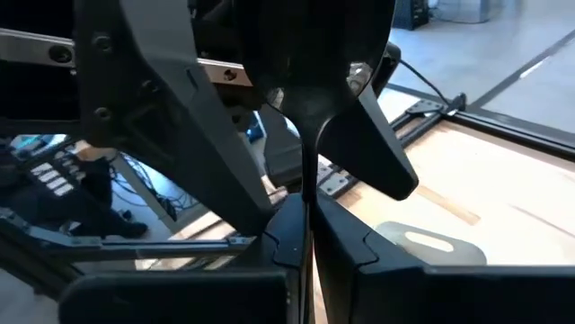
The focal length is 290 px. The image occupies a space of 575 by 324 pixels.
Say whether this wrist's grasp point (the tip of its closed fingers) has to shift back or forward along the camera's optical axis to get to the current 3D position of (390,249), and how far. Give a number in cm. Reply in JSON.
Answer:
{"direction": "back", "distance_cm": 4.5}

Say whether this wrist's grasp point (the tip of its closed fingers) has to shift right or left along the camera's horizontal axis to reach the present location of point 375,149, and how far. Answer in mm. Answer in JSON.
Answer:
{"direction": "right", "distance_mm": 25}

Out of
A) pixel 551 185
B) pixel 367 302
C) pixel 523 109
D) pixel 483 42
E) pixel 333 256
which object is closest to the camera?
pixel 367 302

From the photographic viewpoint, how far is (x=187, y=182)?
83mm

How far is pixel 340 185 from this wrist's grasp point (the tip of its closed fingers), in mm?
471

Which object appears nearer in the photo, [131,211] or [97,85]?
[97,85]

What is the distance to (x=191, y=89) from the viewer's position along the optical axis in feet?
0.26

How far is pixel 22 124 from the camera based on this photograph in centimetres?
10.0

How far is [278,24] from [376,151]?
2.41 inches

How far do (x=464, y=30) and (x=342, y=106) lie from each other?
3.41 m

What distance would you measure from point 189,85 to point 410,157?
594mm

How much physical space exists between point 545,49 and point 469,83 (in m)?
0.65

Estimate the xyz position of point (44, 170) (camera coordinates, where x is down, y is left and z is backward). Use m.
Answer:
(0.050, 1.085, -1.301)

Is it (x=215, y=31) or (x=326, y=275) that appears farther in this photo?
(x=215, y=31)

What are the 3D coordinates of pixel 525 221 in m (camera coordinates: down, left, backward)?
(0.092, -0.355, -0.427)

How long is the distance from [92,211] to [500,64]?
9.575 ft

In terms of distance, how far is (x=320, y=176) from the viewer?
595 millimetres

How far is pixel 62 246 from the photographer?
1.149ft

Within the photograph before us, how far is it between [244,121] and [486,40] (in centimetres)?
309.2

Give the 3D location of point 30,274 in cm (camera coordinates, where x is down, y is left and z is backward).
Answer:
(13.5, 30.0, -34.0)

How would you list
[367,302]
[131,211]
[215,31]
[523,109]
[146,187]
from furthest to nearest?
[131,211], [523,109], [146,187], [215,31], [367,302]

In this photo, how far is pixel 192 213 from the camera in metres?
1.69

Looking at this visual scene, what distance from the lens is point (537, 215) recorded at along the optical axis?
427 mm

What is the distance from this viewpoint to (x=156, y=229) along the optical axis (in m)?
1.96

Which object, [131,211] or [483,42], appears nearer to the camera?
[131,211]

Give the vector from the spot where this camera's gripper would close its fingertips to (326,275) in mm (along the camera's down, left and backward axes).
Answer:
(15, -1, 26)

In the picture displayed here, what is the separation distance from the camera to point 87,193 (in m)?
1.48
